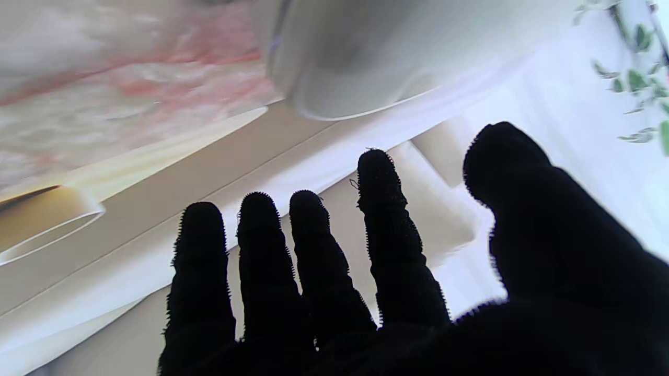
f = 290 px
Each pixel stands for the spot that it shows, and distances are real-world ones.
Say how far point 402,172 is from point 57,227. roughly 48.2 cm
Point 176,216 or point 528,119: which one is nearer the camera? Point 176,216 is nearer.
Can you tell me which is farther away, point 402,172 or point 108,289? Looks like point 402,172.
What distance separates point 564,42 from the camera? Looks like 75.4 cm.
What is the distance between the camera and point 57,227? 34.1 cm, roughly.
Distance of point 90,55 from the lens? 19.2 cm.
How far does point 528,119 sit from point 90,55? roughly 75.3 cm
